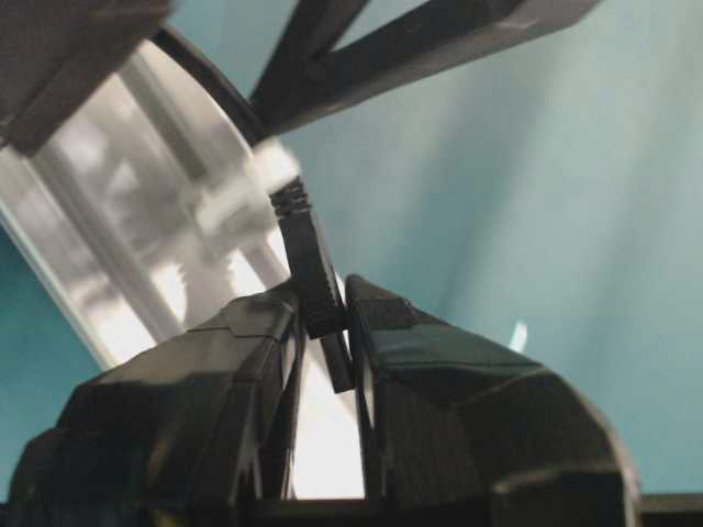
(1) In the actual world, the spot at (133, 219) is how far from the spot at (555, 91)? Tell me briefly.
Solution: The distance is about 0.16m.
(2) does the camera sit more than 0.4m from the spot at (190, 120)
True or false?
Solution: False
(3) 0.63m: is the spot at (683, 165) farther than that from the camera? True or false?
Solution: False
